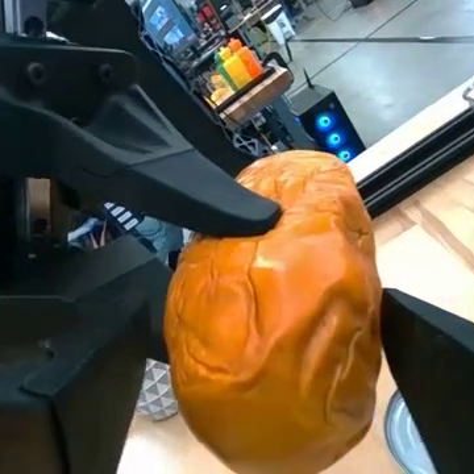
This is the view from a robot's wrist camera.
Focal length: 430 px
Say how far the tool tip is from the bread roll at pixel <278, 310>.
0.8 in
